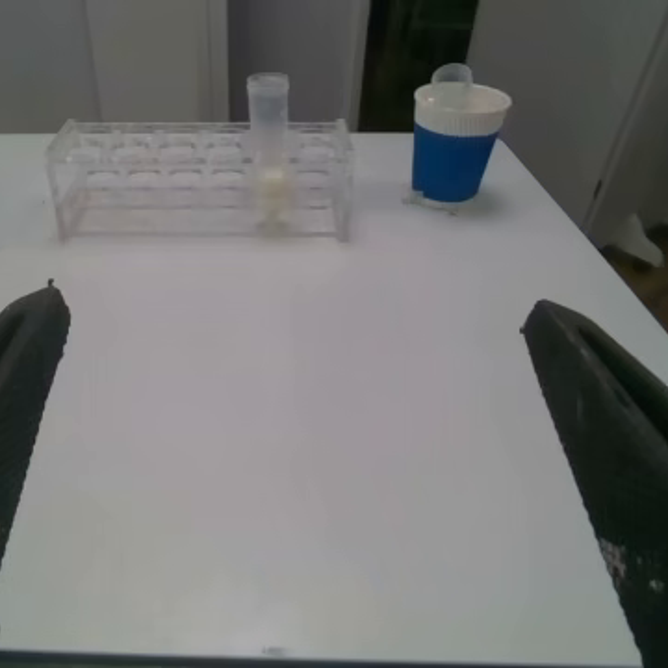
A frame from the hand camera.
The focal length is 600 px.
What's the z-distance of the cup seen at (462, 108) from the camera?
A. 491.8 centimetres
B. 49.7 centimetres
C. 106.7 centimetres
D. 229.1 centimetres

B

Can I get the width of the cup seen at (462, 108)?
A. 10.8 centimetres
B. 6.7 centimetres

B

